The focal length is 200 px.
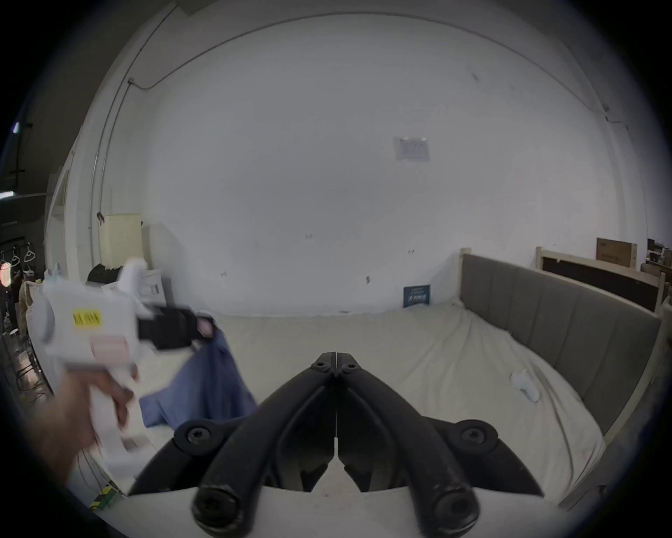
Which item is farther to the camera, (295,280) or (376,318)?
(295,280)

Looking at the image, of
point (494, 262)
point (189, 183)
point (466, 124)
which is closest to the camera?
point (494, 262)

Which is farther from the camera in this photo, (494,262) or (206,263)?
(206,263)

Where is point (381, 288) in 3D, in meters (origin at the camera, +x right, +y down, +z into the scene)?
(0.279, 0.115, 1.193)

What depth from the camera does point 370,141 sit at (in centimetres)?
104.2

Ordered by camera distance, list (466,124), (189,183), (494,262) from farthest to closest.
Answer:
(189,183), (466,124), (494,262)

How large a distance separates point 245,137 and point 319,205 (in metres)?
0.742

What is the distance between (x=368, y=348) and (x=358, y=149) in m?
1.081

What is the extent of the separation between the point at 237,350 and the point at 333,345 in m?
0.420

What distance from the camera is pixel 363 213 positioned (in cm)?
112.6

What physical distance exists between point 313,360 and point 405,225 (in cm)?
89.0

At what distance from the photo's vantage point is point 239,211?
116.9cm

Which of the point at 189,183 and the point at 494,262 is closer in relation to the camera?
the point at 494,262

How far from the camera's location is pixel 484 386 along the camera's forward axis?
1.340 ft

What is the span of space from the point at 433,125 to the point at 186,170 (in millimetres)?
1820

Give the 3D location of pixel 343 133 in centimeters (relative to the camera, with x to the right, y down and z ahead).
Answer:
(4.4, -83.4, 104.1)

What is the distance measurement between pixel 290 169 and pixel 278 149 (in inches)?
6.69

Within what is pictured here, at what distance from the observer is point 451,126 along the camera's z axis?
971mm

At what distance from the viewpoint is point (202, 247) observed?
123.4cm

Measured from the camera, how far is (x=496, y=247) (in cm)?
109.8

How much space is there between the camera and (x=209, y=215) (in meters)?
1.189

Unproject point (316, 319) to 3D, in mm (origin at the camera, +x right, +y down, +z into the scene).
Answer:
(-107, 279, 1071)

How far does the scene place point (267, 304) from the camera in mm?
1256
